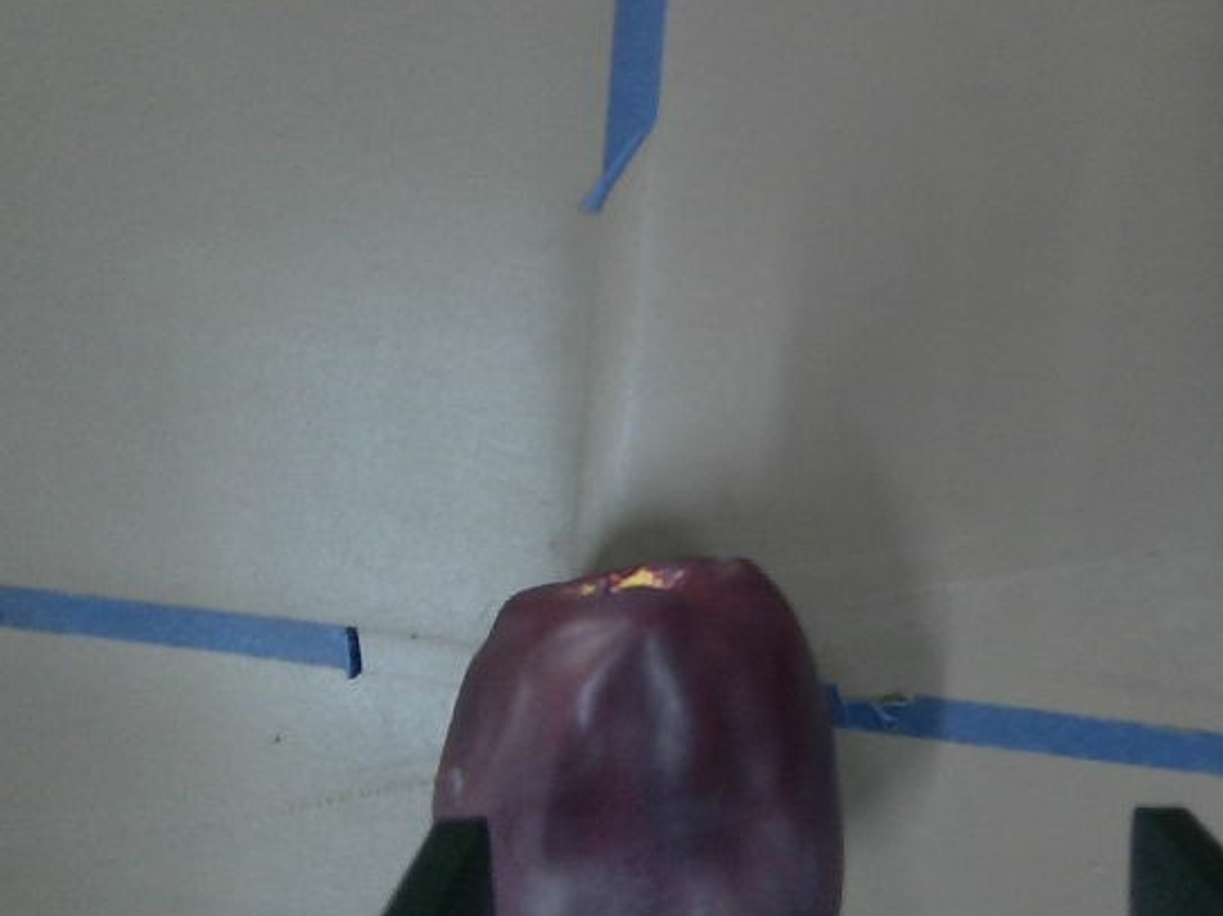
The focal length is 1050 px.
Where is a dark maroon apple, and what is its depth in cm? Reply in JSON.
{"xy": [639, 741], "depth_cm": 18.5}
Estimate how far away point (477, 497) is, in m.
0.223
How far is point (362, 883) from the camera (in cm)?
24.5
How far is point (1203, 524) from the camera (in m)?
0.212
